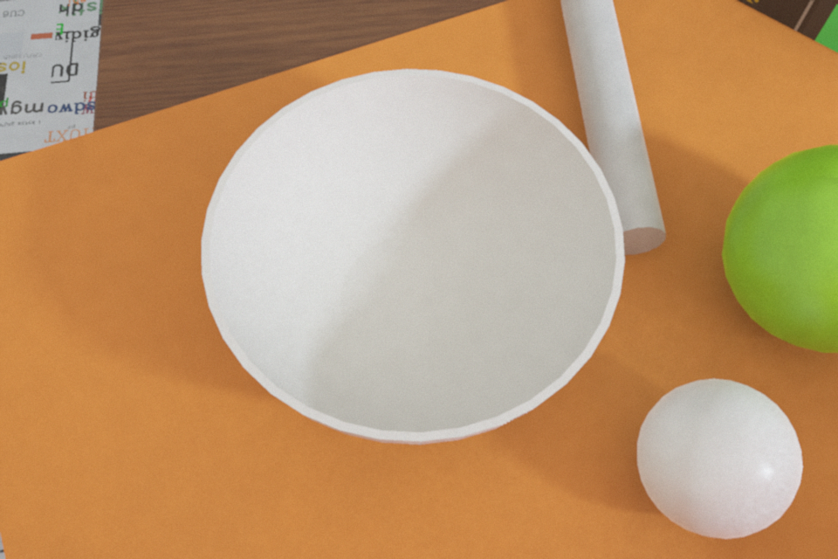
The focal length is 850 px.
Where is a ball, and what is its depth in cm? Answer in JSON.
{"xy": [719, 458], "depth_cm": 28.4}
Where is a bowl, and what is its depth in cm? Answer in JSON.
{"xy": [412, 256], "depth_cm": 37.4}
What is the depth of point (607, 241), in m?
0.32
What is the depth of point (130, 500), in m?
0.33
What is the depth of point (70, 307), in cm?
36.6
